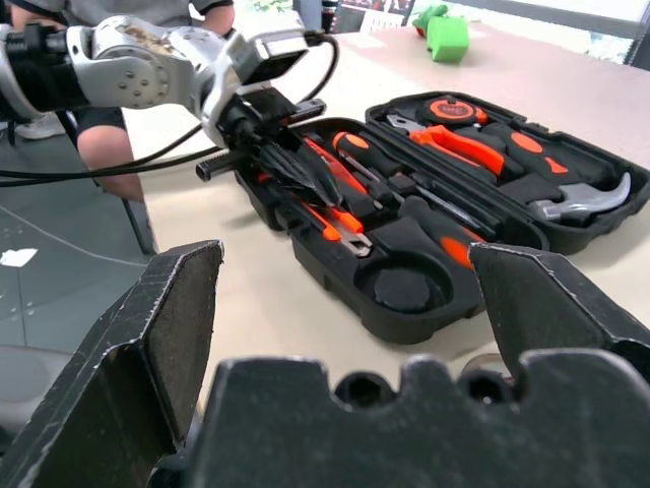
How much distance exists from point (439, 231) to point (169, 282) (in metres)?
0.237

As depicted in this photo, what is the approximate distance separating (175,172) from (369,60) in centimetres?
43.1

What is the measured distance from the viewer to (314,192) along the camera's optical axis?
291 millimetres

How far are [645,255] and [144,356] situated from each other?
35.6 cm

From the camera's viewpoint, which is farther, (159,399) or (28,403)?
(28,403)

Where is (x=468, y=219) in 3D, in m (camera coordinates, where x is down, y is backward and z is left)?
(-0.016, -0.293, -0.109)

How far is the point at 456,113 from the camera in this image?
1.345 ft

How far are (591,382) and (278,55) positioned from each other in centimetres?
25.4

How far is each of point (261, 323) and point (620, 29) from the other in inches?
36.48

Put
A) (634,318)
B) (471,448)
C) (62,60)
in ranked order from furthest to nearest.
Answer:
(62,60)
(634,318)
(471,448)

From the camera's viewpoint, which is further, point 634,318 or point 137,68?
point 137,68

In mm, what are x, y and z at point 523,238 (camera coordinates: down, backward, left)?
(-2, -274, -141)

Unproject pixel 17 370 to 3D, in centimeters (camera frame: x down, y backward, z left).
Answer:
(11.1, -34.0, 25.9)

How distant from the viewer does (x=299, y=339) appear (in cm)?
23.6

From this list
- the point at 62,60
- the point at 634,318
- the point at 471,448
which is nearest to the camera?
the point at 471,448

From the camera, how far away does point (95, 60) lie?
11.27 inches

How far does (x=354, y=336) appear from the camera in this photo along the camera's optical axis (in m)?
0.238

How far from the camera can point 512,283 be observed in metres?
0.083

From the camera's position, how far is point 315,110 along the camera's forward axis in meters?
0.334

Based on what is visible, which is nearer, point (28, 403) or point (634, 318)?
point (634, 318)

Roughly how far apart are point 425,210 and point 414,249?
44 millimetres

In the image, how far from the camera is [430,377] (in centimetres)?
5.0

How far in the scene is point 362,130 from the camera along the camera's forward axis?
1.302ft
